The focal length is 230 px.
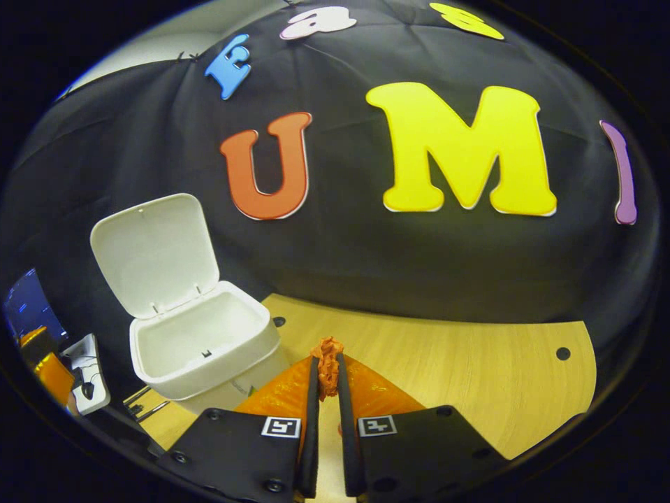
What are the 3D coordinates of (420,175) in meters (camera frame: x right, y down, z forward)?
(0.141, -0.142, 0.325)

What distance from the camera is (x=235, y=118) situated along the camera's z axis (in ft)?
1.40

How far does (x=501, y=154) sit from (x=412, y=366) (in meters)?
0.52

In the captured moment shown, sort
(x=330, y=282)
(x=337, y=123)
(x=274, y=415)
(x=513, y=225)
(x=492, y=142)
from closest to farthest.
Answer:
(x=274, y=415) → (x=492, y=142) → (x=513, y=225) → (x=337, y=123) → (x=330, y=282)

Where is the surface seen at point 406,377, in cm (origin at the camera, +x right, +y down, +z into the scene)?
(16.2, 31.6, 40.3)

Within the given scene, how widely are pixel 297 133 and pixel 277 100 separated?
0.12m

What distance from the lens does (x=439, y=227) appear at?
13.87 inches

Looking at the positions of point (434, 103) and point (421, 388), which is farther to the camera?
point (421, 388)

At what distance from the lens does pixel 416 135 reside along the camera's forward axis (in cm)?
29.7

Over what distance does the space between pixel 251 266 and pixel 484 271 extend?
0.59 metres

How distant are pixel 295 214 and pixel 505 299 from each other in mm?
498

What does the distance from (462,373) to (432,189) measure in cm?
44.6

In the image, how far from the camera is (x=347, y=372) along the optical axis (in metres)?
0.10

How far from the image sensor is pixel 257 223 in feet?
1.75

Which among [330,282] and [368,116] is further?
[330,282]

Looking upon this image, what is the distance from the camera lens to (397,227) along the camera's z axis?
0.39 m

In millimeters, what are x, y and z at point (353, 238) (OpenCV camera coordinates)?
(37, -28, 437)

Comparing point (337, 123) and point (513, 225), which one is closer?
point (513, 225)

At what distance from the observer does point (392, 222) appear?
386 mm

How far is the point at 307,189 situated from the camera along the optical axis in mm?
431

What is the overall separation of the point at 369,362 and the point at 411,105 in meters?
0.60

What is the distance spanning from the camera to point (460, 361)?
0.40 meters

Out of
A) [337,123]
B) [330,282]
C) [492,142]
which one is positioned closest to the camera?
[492,142]
